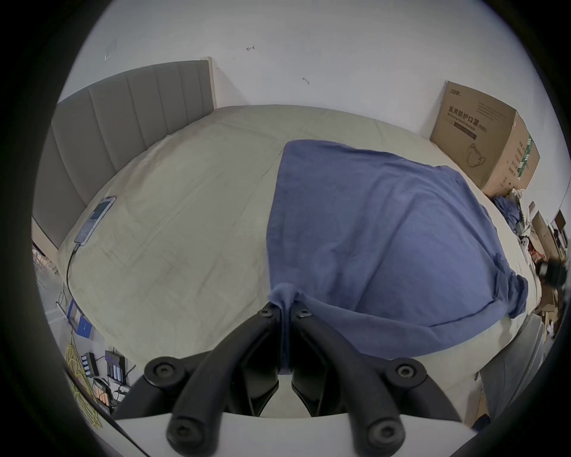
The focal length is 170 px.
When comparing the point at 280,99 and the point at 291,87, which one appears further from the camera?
the point at 280,99

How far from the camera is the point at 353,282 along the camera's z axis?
0.171 meters

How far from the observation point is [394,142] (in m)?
0.517

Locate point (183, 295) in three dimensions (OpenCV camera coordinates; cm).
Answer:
(-11.1, 7.2, 15.3)

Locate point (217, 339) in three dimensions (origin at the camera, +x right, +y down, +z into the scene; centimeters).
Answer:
(-6.4, 10.4, 12.8)

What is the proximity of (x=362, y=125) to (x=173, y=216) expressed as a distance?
0.788 meters

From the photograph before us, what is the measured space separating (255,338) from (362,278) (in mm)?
147

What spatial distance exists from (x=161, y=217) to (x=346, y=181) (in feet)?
1.086

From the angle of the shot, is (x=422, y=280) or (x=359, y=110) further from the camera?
(x=359, y=110)

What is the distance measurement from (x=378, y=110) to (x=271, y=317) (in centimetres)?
121.3

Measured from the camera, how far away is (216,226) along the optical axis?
217 mm

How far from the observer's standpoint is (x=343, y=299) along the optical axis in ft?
0.524

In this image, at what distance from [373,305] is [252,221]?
0.596 feet

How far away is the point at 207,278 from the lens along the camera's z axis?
16.9cm

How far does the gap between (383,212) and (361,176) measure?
10.4 centimetres

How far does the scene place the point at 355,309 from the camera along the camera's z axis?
0.502ft

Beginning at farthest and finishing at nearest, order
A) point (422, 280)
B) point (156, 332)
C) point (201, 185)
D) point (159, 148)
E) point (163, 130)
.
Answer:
point (163, 130)
point (159, 148)
point (201, 185)
point (422, 280)
point (156, 332)

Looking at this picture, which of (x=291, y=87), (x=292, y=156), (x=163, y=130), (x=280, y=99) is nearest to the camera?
(x=292, y=156)

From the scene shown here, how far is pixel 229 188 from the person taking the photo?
0.272 m

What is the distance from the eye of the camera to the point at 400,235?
0.217 meters

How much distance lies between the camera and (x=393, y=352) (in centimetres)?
12.2

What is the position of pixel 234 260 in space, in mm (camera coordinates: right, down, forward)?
(-59, 36, 186)
